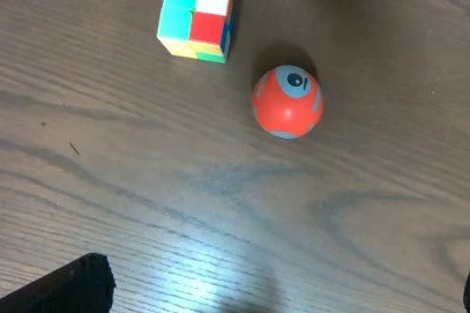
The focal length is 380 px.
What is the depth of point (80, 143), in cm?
32.5
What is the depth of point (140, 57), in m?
0.333
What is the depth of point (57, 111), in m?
0.325
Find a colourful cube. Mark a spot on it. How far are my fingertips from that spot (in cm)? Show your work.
Where the fingertips would meet: at (279, 275), depth ≈ 9.5 cm
Colourful cube: at (194, 28), depth ≈ 28.8 cm
Forward = object depth − fingertip depth = 28.8 − 9.5 = 19.3 cm
Right of the fingertips ≈ -6.7 cm
Down from the fingertips ≈ -12.1 cm
Straight-line distance = √(forward² + right² + down²) = √(19.3² + (-6.7)² + (-12.1)²) = 23.7 cm
